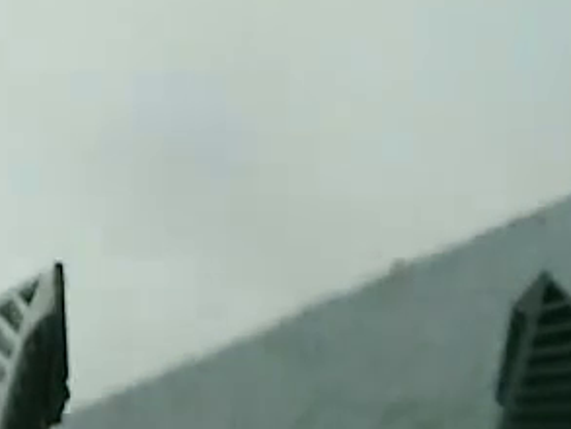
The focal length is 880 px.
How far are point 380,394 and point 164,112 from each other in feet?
0.716

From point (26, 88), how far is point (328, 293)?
11.25 inches

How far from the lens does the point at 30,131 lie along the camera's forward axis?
1.651 ft

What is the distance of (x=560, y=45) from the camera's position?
27.52 inches

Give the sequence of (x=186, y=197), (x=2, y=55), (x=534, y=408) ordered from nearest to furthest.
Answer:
(x=534, y=408) → (x=2, y=55) → (x=186, y=197)

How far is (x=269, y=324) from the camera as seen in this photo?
0.637 metres

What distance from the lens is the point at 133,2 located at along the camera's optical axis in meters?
0.503

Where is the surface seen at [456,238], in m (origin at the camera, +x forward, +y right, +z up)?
(0.723, 0.133, -0.018)

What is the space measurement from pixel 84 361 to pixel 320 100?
0.236m

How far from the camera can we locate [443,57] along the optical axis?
645 millimetres

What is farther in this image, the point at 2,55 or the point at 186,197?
the point at 186,197

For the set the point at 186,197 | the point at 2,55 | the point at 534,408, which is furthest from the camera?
the point at 186,197

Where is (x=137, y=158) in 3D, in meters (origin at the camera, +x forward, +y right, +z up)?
(0.547, -0.093, 0.034)

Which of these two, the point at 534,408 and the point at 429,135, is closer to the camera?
the point at 534,408

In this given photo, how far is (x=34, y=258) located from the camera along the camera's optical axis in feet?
1.762

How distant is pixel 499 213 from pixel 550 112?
8.9 centimetres

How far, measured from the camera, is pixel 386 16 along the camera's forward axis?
0.605 metres

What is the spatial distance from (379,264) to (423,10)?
19.4 cm

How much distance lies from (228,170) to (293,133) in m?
0.052

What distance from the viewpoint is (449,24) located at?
0.635 meters

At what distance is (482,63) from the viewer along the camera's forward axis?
66.7 cm

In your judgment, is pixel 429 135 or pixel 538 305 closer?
pixel 538 305

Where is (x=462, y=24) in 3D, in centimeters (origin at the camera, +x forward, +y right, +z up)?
(64.1, 12.5, 13.5)
